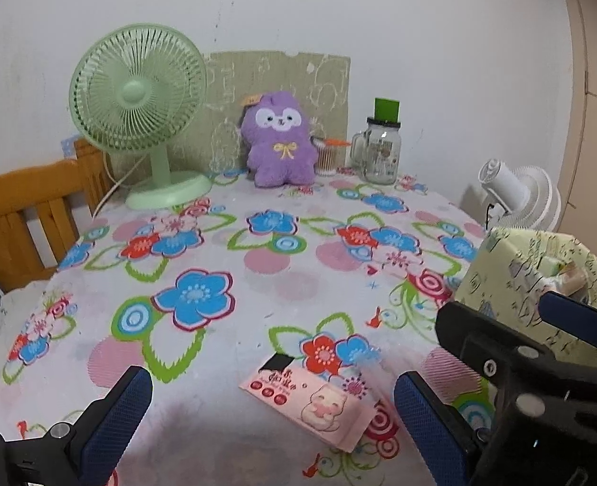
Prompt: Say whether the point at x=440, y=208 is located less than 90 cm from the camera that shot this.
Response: Yep.

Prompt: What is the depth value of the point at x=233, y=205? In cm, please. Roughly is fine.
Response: 48 cm.

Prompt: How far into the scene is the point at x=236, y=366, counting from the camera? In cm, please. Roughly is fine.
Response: 21 cm.

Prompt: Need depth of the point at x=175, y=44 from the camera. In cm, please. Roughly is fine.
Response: 33 cm.

